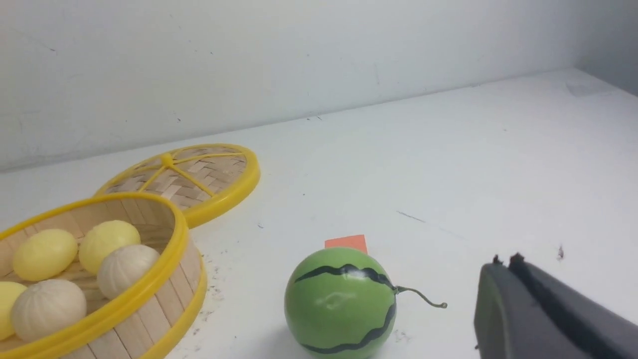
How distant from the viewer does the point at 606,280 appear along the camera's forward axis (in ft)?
1.103

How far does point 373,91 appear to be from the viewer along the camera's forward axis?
2.488 ft

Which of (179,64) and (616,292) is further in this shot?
(179,64)

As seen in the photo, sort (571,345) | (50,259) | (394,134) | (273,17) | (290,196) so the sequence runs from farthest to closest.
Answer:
1. (273,17)
2. (394,134)
3. (290,196)
4. (50,259)
5. (571,345)

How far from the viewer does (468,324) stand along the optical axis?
326 millimetres

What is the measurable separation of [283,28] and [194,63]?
151mm

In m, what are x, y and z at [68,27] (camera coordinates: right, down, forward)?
(-0.388, -0.239, 0.675)

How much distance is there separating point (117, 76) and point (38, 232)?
0.362m

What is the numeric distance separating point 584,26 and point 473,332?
0.617 metres

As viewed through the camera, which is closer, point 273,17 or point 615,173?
point 615,173

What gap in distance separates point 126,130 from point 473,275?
0.630 metres

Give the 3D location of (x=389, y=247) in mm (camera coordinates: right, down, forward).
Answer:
(57, 56, 420)

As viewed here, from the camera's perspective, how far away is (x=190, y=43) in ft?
2.289

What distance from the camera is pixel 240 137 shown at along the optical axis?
741 mm

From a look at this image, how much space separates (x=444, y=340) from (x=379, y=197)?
0.210 metres

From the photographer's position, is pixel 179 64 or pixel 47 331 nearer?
pixel 47 331

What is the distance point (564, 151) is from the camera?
1.677 ft

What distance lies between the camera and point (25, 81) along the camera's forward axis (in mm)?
712

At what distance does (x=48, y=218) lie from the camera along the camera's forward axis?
1.530ft

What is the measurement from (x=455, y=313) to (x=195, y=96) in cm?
56.8

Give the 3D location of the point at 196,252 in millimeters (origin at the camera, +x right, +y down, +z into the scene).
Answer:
(-122, 60, 419)

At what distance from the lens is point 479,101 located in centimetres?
68.8

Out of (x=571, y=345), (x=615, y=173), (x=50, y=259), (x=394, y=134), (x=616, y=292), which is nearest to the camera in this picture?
(x=571, y=345)
